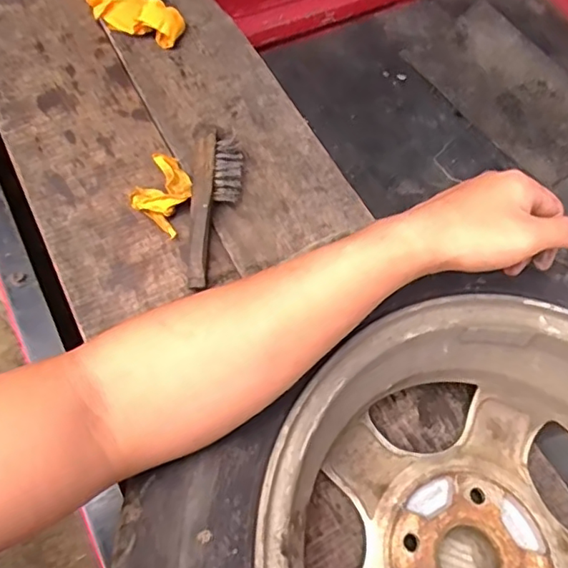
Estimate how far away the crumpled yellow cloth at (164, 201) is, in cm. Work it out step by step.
Opposite edges: (178, 162), (147, 217)
Real size ≈ 7.2 cm
Apparent size = √((178 − 147)² + (217 − 162)²) = 63 px
Focal length ≈ 560 px
Distance = focal length × real size / apparent size = 560 × 7.2 / 63 = 64.0 cm
